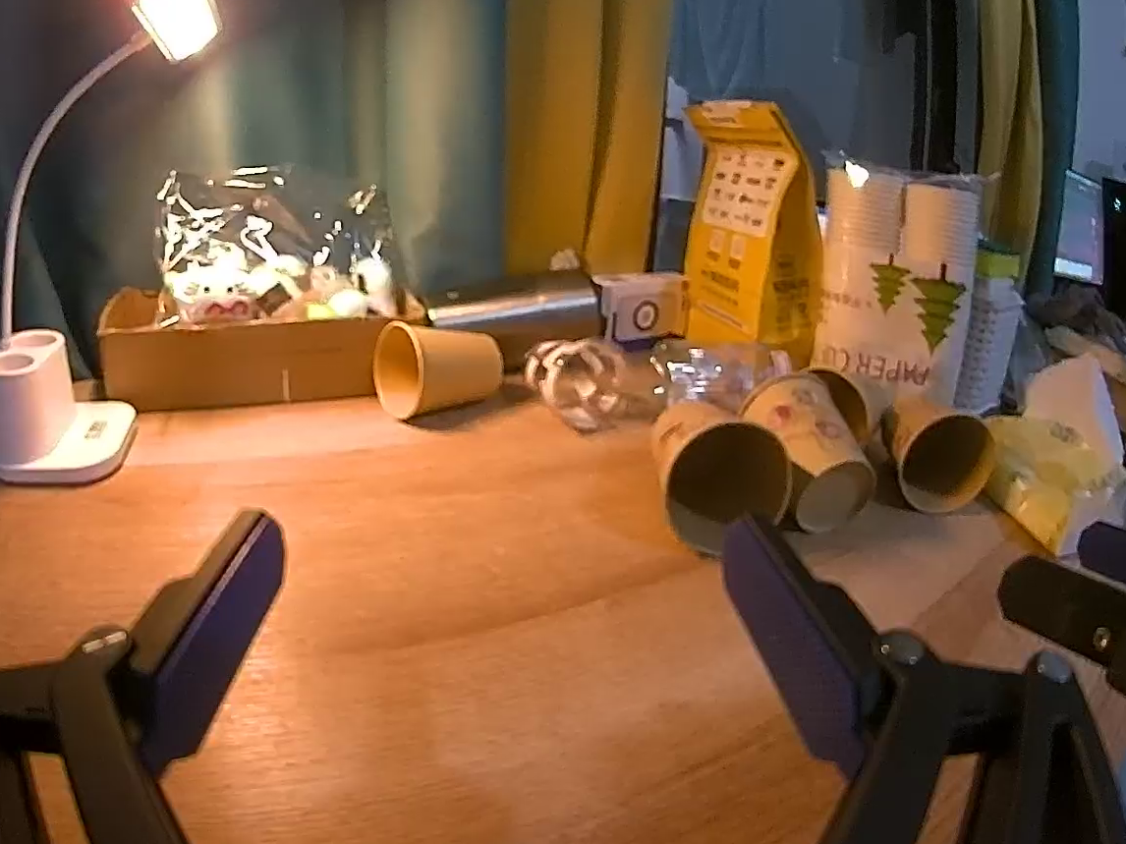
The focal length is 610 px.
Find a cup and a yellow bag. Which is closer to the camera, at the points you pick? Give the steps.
Cup: at (422, 368), depth ≈ 40.5 cm
Yellow bag: at (756, 253), depth ≈ 49.8 cm
Depths: 40.5 < 49.8
Closer: cup
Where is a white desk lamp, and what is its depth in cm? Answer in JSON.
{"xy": [46, 435], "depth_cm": 29.7}
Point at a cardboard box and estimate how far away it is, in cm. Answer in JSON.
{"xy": [226, 365], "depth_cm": 41.0}
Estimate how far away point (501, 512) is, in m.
0.326
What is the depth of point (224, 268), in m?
0.412
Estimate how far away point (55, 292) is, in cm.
40.3
